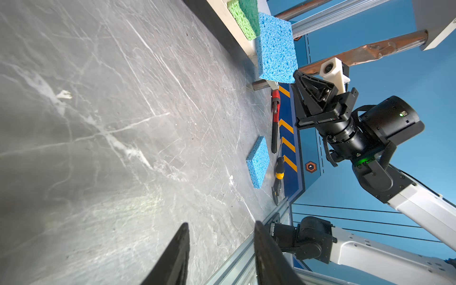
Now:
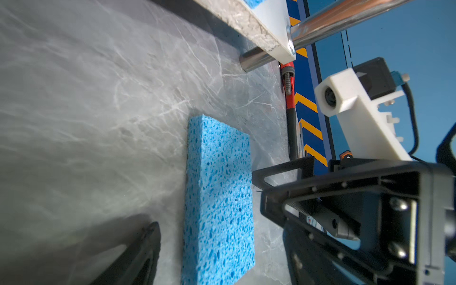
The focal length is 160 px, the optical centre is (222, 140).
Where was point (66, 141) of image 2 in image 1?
[216, 84]
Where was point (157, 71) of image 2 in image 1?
[230, 76]
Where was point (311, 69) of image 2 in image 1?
[291, 107]
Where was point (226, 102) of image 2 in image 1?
[246, 98]
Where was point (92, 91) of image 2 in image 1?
[219, 75]
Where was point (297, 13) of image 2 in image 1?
hidden
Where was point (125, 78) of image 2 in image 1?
[224, 75]
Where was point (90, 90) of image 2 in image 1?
[219, 75]
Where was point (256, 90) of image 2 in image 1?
[257, 101]
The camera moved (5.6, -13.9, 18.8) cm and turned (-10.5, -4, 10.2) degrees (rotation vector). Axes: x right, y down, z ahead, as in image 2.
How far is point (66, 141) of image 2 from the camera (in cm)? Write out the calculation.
Match in image 1: (216, 84)
Lens distortion: small
With the camera's turn undone = (216, 84) rotated by (10.5, 4, -10.2) degrees = (214, 50)
Shift in x = 214 - 66 = 148 px
Pixels from centre = 214 - 222 = -8 px
Depth = (focal length * move right - pixels from centre * move ahead) / shift = (160 * 5.6 - (-8) * 18.8) / 148 = (896 - (-150.4)) / 148 = 1046.4 / 148 = 7.1 cm
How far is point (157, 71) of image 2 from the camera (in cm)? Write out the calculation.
Match in image 1: (230, 76)
Lens distortion: small, but non-square pixels can throw off triangulation
Estimated depth ~ 11.3 cm
